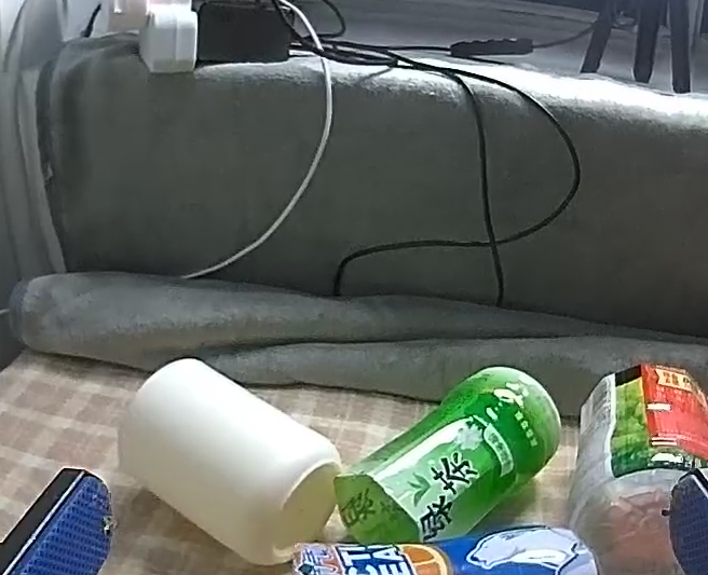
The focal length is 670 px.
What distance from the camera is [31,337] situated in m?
0.43

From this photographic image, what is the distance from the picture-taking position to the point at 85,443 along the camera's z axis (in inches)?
14.57

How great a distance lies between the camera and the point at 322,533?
317 millimetres

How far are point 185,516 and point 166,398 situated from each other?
0.191ft

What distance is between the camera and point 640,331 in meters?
0.42

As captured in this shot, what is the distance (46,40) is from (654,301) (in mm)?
498

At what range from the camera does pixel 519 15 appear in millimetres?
1047

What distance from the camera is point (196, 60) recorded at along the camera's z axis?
0.41 m

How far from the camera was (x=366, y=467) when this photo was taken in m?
0.29

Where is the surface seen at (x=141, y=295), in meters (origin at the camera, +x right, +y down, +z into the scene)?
(-0.144, 0.005, 0.435)

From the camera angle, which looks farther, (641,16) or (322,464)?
(641,16)

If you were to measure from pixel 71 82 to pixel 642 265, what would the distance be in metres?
0.41

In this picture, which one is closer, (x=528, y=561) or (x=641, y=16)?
(x=528, y=561)

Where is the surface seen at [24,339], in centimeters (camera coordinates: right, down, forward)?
(-23.7, 3.7, 43.5)

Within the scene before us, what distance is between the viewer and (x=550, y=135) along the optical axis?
377 mm

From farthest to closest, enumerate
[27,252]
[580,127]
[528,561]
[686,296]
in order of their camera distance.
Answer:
[27,252]
[686,296]
[580,127]
[528,561]

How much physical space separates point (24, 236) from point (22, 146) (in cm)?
7.9

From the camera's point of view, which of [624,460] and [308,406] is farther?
[308,406]

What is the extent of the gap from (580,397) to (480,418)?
10.5cm

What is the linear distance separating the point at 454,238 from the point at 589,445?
0.17m

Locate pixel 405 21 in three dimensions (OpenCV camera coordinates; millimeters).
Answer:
(84, -456, 1071)

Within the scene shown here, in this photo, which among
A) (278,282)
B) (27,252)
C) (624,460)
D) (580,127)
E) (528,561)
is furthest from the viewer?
(27,252)

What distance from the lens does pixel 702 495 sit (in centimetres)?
9.3
